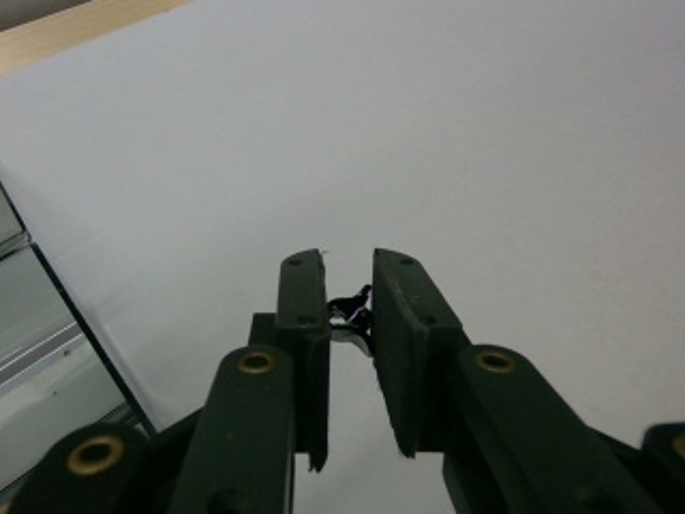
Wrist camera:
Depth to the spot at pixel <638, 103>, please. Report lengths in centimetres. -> Approximately 29 centimetres.
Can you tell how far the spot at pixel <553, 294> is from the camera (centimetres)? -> 20 centimetres from the camera.
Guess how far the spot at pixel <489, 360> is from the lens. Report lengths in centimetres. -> The camera is 7 centimetres from the spot at pixel <489, 360>.
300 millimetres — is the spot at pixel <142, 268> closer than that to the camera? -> yes
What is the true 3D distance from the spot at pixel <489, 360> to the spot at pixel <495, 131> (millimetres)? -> That's roughly 218 millimetres.
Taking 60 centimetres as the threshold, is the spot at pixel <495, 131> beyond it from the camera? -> no
